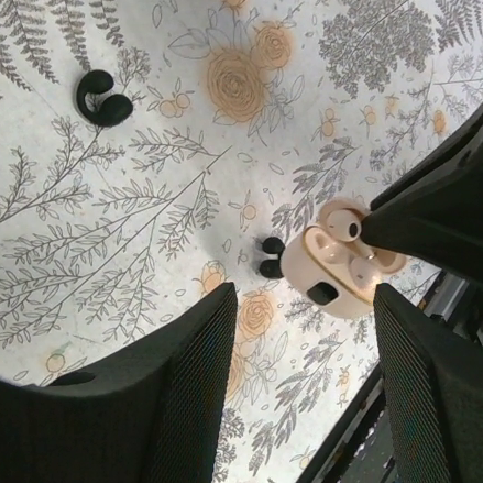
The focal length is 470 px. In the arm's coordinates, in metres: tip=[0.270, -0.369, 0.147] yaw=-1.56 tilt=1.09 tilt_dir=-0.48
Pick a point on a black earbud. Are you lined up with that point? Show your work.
Black earbud: pixel (114, 109)
Where the gripper would land if lowered vertically: (139, 269)
Gap right in the picture ≈ -0.018 m
Gap up in the picture ≈ 0.078 m
Picture right, in the arm's axes = (cos(yaw), sin(yaw)) = (cos(-1.56), sin(-1.56)) = (0.011, -1.000)
Picture up, in the arm's axes = (-sin(yaw), cos(yaw)) = (1.000, 0.011)
Move = gap right × picture right + gap up × picture up = -0.018 × (0.011, -1.000) + 0.078 × (1.000, 0.011) = (0.078, 0.019) m
Goal = tip + move = (0.270, -0.369) + (0.078, 0.019) = (0.348, -0.350) m
Distance to move = √(0.078² + 0.019²) = 0.080 m
Lined up (within 0.02 m)? 0.080 ≥ 0.02, so no
